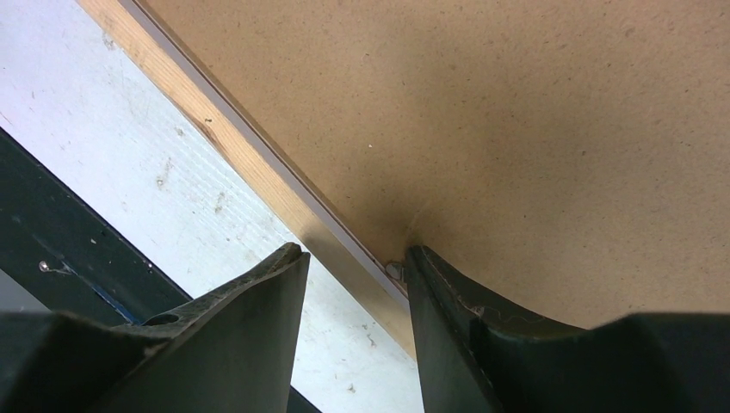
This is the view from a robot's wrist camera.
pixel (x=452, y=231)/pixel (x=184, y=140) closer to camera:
pixel (x=452, y=231)
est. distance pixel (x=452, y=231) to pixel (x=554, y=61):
6.6 centimeters
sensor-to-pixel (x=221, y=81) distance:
14.6 centimeters
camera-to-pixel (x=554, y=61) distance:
10.8 centimeters
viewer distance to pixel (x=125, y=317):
26.0 centimeters
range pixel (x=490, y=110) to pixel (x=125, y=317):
27.4 centimeters
